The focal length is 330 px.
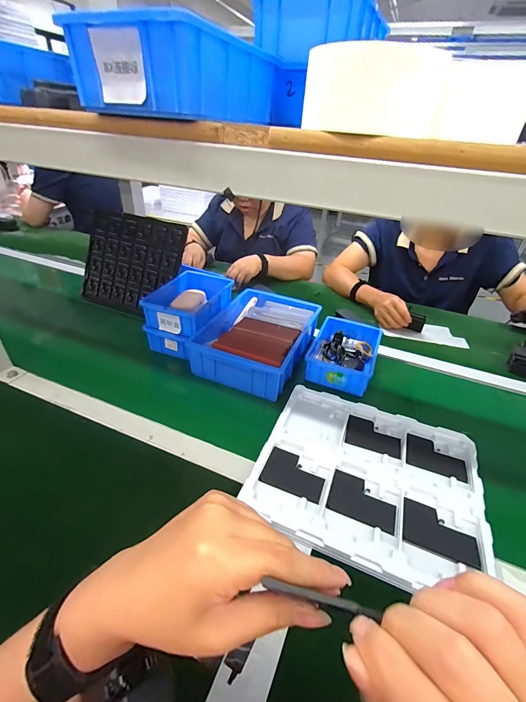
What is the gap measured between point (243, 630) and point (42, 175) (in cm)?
166.2

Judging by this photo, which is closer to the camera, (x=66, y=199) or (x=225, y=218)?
(x=225, y=218)

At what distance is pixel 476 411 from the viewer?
954mm

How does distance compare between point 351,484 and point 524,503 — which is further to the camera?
point 524,503

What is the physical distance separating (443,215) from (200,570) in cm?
109.2

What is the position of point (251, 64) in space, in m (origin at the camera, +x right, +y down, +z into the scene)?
(-0.012, -0.292, 0.331)

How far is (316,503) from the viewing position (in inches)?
17.60

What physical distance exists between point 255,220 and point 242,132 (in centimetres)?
91.2

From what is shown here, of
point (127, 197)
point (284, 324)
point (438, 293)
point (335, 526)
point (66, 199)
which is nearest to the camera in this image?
point (335, 526)

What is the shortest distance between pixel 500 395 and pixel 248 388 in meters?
0.732

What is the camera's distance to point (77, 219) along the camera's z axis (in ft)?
5.373

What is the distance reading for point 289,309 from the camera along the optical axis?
0.786 metres

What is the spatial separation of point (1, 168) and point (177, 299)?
1.926 m

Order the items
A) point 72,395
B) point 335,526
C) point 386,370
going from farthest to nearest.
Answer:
point 386,370
point 72,395
point 335,526

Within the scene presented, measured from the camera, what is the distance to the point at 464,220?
927 millimetres

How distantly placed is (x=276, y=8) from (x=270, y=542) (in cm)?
52.6

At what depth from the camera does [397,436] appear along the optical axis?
56.5 cm

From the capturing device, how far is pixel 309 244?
47.25 inches

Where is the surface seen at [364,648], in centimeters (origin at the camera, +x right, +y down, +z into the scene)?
(4.0, 11.8, 12.9)

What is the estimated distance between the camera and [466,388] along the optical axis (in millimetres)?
991

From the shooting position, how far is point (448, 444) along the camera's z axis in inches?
21.69

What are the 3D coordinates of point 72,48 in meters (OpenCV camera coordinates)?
(-0.165, -0.262, 0.282)

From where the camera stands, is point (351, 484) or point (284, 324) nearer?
point (351, 484)
